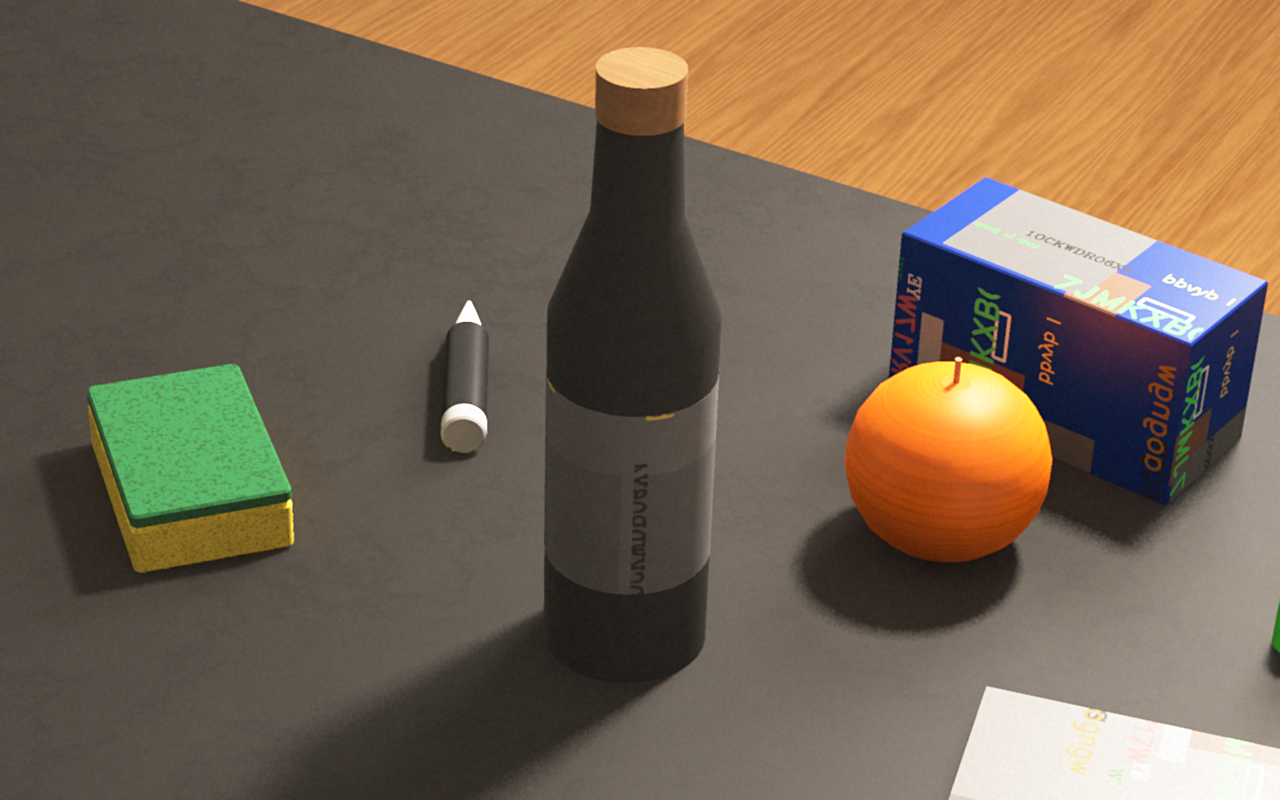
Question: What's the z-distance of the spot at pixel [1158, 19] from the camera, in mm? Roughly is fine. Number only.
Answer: 3577

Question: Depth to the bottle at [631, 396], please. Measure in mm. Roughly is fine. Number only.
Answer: 932

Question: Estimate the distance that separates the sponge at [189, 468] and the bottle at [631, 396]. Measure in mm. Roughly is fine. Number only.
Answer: 212

